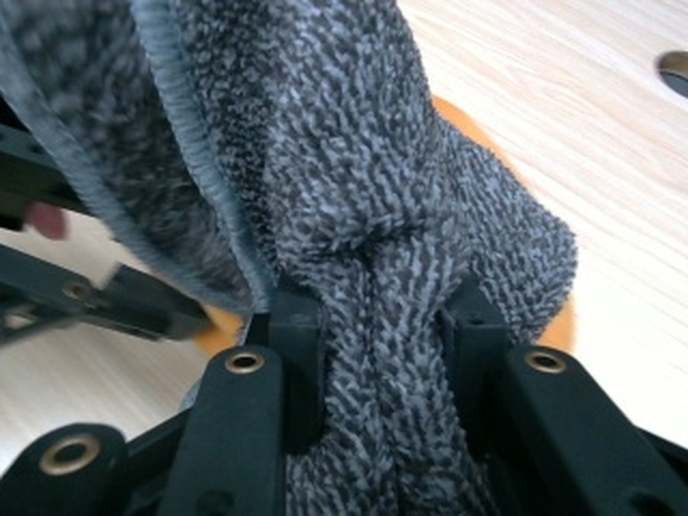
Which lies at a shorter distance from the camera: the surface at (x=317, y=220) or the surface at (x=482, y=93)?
the surface at (x=317, y=220)
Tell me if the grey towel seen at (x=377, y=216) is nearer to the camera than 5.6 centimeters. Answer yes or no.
no
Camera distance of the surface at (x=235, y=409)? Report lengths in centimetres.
6.1 centimeters
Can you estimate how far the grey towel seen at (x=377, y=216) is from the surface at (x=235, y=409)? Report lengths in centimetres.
3.8 centimeters
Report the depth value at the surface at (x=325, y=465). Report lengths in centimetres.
7.4 centimeters
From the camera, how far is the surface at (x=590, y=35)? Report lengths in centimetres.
33.6 centimeters
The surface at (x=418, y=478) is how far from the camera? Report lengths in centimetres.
7.3 centimeters
